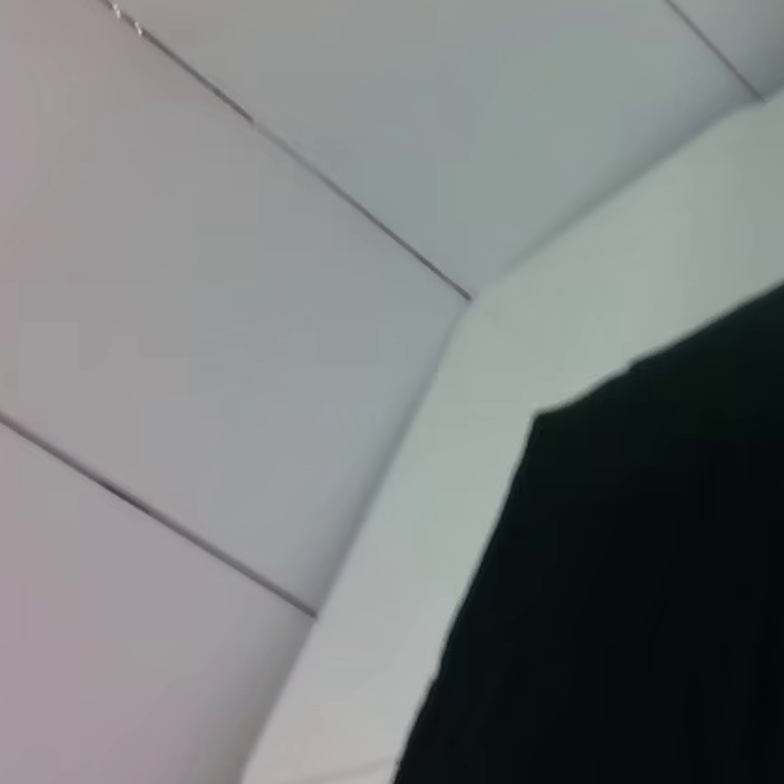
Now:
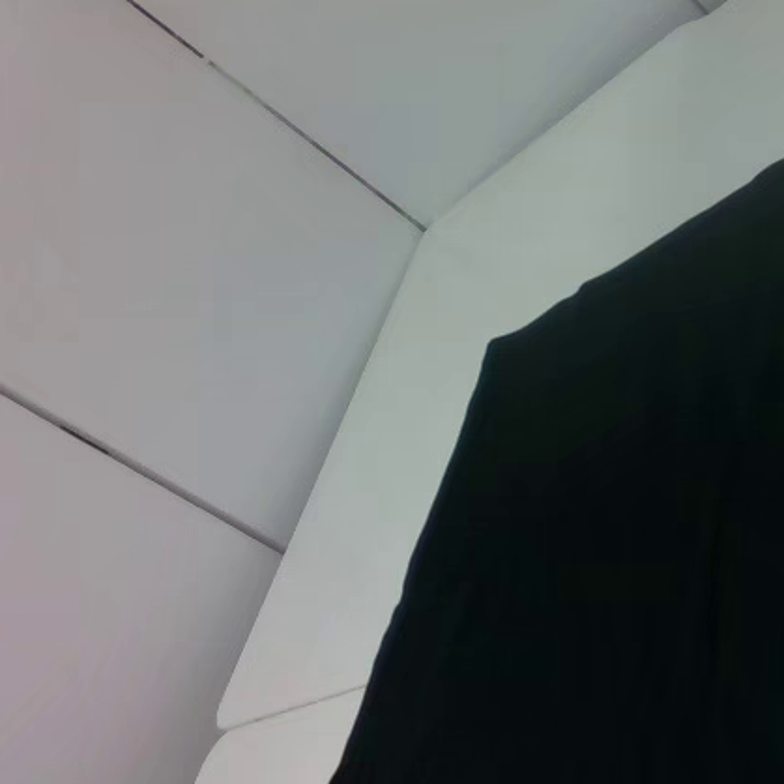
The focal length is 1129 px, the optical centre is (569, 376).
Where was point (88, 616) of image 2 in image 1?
[118, 674]
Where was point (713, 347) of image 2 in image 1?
[767, 432]
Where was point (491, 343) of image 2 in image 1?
[535, 414]
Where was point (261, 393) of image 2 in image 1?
[300, 455]
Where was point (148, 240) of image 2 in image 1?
[199, 299]
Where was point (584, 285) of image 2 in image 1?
[632, 359]
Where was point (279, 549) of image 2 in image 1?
[312, 613]
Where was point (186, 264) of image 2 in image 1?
[234, 324]
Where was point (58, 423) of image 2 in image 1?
[101, 478]
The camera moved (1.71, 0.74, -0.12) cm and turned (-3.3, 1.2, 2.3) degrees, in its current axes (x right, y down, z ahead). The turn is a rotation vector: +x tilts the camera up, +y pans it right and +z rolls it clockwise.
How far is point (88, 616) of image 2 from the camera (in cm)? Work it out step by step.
In image 1: (118, 674)
Lens distortion: small
Corrected for the turn = (118, 674) rotated by (3.3, -1.2, -2.3) degrees = (108, 626)
Disparity in x = 108 - 88 = 20 px
Pixels from centre = 108 - 569 = -461 px
Depth = (focal length * move right - pixels from centre * move ahead) / disparity = (1129 * 1.71 - (-461) * (-0.12)) / 20 = (1930.59 - 55.32) / 20 = 1875.27 / 20 = 93.8 cm
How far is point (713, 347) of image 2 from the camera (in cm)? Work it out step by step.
In image 1: (767, 432)
Lens distortion: small
Corrected for the turn = (767, 432) rotated by (3.3, -1.2, -2.3) degrees = (743, 359)
Disparity in x = 743 - 713 = 30 px
Pixels from centre = 743 - 569 = 174 px
Depth = (focal length * move right - pixels from centre * move ahead) / disparity = (1129 * 1.71 - 174 * (-0.12)) / 30 = (1930.59 - (-20.88)) / 30 = 1951.47 / 30 = 65.0 cm
